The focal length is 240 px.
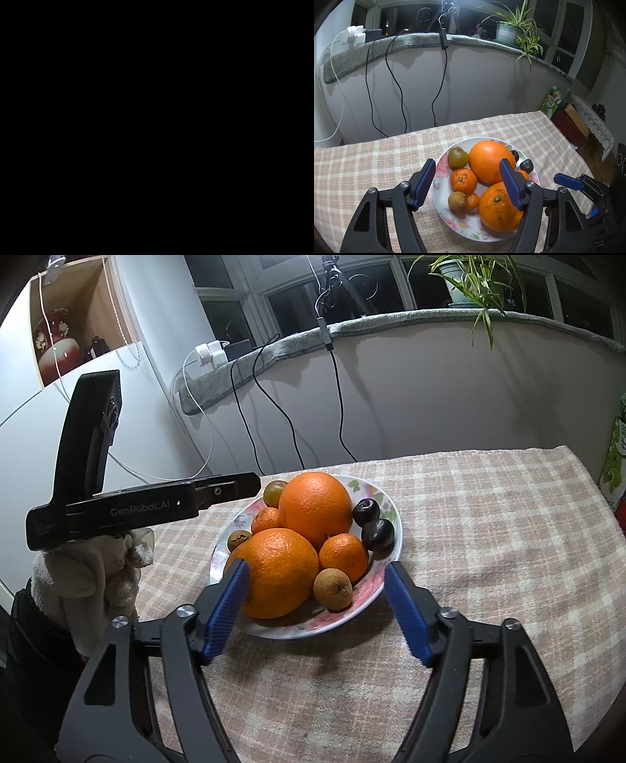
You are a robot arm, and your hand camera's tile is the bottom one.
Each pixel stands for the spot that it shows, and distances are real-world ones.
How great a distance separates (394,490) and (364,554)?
12.1 centimetres

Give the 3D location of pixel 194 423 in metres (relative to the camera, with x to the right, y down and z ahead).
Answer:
(-0.328, -0.215, 0.572)

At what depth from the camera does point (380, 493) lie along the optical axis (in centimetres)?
21.6

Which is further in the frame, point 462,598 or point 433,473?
point 433,473

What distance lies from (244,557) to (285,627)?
57mm

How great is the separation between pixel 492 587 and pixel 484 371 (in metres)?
0.40

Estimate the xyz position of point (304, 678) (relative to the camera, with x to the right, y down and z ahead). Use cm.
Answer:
(-0.8, 12.4, 13.6)

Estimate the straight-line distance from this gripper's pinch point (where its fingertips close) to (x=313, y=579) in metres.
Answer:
0.03

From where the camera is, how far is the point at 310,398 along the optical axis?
1.521ft

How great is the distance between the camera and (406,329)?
318 mm

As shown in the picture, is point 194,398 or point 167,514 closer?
point 167,514

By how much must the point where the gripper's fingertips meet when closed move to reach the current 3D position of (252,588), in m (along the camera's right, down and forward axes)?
(-0.040, 0.016, 0.008)

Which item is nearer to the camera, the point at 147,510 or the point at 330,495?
the point at 147,510

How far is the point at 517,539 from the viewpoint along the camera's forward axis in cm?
15.7

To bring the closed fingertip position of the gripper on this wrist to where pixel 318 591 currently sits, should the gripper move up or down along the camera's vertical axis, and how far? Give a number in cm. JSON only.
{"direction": "down", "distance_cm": 2.1}

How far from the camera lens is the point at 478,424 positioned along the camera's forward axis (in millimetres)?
391

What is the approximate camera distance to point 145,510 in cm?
10.2

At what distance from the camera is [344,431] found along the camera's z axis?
497 millimetres

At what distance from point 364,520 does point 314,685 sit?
0.13 m

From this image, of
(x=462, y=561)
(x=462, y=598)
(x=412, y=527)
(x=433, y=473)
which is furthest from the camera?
(x=433, y=473)

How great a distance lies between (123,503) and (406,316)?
0.46 meters

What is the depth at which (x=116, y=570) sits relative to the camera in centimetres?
11.9

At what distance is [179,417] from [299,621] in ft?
2.09

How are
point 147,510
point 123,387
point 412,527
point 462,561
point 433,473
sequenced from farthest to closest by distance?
1. point 123,387
2. point 433,473
3. point 412,527
4. point 462,561
5. point 147,510

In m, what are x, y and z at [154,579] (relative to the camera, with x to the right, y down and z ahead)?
(-0.224, 0.109, 0.270)

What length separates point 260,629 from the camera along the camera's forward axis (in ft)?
0.49

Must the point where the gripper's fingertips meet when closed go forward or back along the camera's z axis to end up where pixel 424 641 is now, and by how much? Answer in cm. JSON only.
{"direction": "back", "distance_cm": 6.4}
